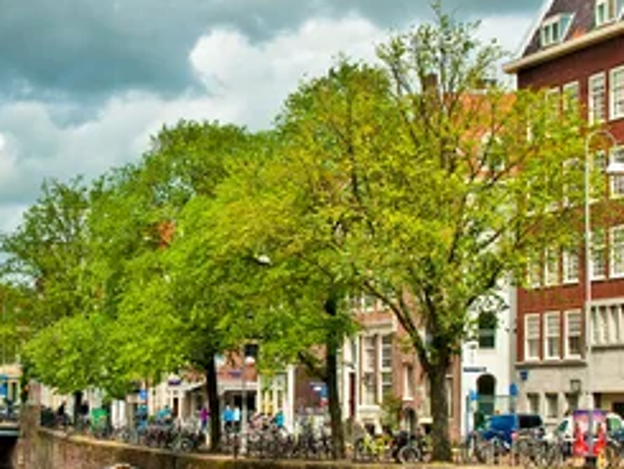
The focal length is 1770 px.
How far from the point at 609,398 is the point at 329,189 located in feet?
68.7

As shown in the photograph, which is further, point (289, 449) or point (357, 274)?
point (289, 449)

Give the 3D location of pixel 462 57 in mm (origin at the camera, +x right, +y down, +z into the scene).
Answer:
(5339, -6285, 63107)

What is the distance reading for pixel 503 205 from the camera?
60969mm

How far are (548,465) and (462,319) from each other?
7.73 m

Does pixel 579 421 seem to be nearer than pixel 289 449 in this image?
Yes

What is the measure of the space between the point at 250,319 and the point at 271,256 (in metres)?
8.17

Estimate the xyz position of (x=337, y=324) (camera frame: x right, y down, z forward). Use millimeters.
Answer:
(1041, 3692, 72376)

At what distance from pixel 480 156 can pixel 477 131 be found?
3.87 feet

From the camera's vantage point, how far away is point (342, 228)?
66320 mm

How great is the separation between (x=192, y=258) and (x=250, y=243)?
1334 centimetres

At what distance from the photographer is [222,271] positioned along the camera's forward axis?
74460mm

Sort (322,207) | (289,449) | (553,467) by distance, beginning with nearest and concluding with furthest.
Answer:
(553,467), (322,207), (289,449)

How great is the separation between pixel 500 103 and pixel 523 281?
647cm

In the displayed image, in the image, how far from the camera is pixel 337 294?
70962 mm

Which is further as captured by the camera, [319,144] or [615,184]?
[615,184]

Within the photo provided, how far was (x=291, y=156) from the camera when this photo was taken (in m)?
66.3

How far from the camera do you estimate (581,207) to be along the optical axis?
63.1 meters

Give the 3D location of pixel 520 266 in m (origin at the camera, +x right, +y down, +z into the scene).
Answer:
(7.09, 1.08, 60.18)

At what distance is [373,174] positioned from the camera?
62843mm

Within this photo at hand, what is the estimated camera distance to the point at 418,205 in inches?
2388

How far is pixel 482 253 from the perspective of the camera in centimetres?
6160

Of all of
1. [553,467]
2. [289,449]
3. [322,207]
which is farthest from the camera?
[289,449]
